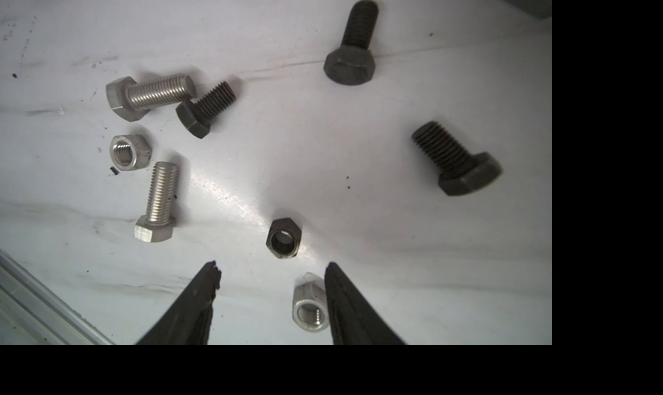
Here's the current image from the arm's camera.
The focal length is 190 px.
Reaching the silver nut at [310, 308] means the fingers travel 3.0 cm to the right, 5.4 cm down and 1.3 cm forward.
